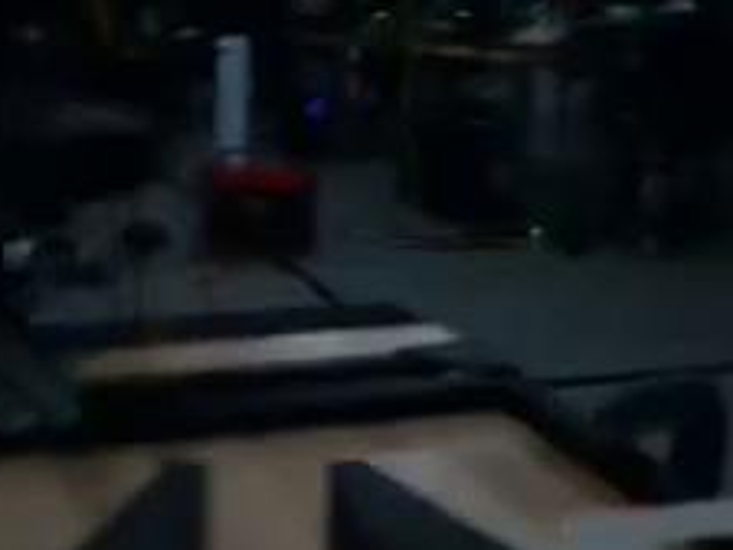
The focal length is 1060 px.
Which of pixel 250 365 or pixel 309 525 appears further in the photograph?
pixel 250 365

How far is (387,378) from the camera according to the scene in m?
0.729

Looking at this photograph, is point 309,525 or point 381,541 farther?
point 309,525

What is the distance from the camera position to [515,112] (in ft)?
16.177

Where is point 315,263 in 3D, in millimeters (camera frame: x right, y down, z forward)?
(-222, -43, 4395)

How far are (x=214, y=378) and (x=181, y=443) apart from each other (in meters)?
0.073

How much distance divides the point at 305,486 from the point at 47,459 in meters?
0.153

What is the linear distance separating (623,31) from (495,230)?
3.164 ft

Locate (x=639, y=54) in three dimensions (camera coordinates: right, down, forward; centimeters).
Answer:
(108.5, -89.8, 469.4)

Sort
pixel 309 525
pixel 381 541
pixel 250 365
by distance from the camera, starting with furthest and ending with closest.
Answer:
pixel 250 365 → pixel 309 525 → pixel 381 541

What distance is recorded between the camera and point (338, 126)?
5217 millimetres

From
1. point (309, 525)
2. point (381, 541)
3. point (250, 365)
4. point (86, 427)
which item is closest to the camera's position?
point (381, 541)

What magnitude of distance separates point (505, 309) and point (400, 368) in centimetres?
318.9

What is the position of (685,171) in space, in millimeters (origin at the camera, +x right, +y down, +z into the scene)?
(1277, -416, 4725)

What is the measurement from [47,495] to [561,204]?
4.350 metres

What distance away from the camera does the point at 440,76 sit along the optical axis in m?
5.069

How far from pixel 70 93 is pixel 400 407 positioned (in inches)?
12.94

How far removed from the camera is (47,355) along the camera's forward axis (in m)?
0.689

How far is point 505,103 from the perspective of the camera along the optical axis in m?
4.954

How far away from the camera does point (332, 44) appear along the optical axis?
16.950ft

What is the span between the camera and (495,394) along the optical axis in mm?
720

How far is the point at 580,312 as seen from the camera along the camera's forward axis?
3895 mm
